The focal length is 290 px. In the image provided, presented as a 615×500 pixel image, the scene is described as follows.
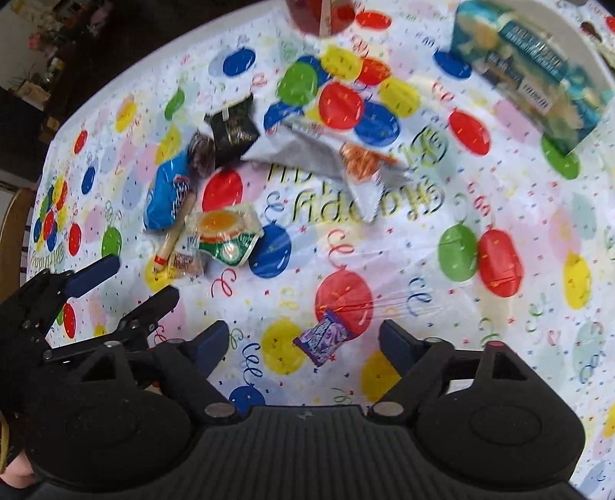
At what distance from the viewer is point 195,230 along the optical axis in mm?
220

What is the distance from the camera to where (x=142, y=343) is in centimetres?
15.2

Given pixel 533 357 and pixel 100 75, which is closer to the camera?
pixel 533 357

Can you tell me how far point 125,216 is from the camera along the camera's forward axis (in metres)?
0.286

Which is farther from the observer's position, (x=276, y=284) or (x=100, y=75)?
(x=100, y=75)

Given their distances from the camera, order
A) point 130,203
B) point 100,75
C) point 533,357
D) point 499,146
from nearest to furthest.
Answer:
point 533,357, point 499,146, point 130,203, point 100,75

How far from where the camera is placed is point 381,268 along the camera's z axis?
209mm

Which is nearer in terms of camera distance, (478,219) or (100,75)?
(478,219)

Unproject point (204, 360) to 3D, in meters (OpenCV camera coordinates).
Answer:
(-0.039, 0.040, 0.101)

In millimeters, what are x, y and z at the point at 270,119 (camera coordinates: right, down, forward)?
(-32, -132, 253)

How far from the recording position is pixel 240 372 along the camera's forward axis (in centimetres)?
22.6

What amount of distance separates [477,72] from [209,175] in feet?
0.957

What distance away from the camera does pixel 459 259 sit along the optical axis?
0.193 m

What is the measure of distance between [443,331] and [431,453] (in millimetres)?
170

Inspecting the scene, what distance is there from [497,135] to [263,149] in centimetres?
20.5

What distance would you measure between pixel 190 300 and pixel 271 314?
0.263 feet

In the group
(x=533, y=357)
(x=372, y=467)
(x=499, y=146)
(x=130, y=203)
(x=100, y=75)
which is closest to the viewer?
(x=372, y=467)

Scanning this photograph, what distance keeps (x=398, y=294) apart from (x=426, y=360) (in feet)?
0.422

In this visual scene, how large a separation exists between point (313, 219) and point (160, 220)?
135 millimetres

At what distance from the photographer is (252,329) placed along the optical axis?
0.748 feet

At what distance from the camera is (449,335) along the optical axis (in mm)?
188

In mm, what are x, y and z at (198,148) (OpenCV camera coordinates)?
(-95, -98, 236)

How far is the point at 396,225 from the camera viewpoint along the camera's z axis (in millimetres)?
211
